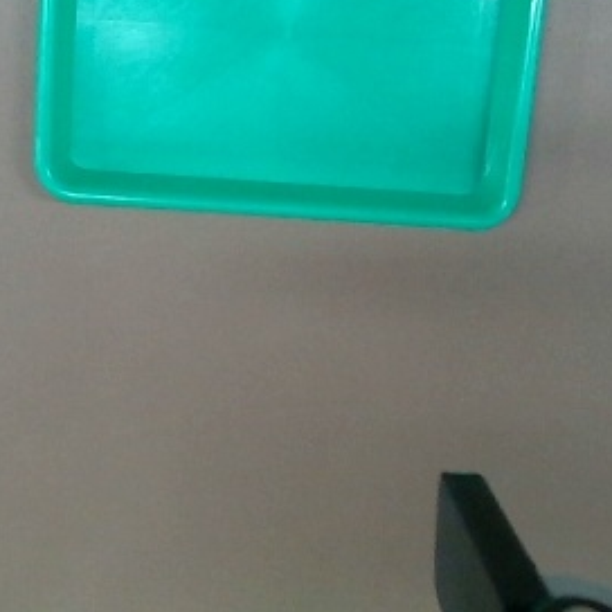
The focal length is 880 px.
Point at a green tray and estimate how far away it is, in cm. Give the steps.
Location: (298, 28)
Opposite edges: (41, 7), (537, 44)
Size in the image = sqrt((537 - 41)**2 + (44 - 7)**2) = 497 px
Actual size ~ 33.4 cm
Distance = focal length * actual size / size in the image = 880 * 33.4 / 497 = 59.1 cm
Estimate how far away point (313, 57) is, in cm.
61.0
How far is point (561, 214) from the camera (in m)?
0.640
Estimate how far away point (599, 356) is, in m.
0.663
